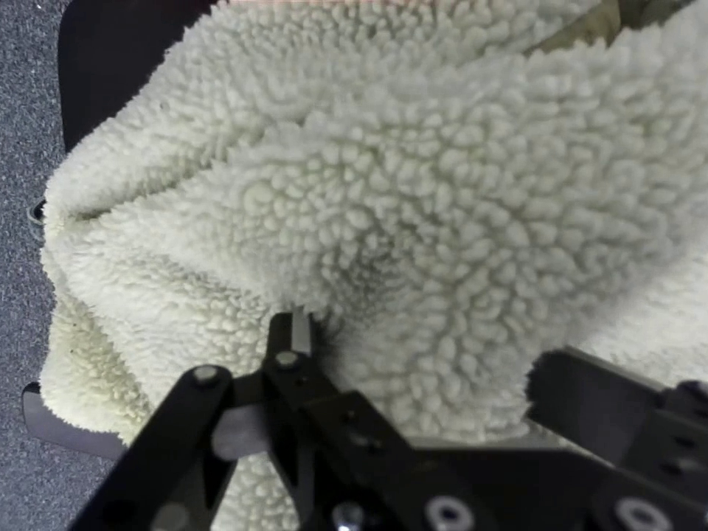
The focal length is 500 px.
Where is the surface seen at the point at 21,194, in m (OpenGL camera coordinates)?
(-0.913, 0.196, -1.311)

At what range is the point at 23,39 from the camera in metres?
1.17

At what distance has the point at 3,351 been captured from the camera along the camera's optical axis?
150.0 cm

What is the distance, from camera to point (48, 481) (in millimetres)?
1655

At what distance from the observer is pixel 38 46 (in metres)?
1.17

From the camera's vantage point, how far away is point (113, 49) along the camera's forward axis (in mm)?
654

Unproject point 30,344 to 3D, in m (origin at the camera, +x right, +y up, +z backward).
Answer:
(-0.996, -0.243, -1.472)

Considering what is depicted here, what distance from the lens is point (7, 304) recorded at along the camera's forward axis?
4.725 ft

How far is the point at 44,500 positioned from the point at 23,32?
59.80 inches

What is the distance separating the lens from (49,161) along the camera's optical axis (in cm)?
126.6

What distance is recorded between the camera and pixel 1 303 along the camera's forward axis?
4.729ft

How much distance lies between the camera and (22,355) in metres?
1.49

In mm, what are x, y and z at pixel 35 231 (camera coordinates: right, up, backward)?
(-890, 96, -1336)

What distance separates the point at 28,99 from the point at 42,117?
0.06 metres
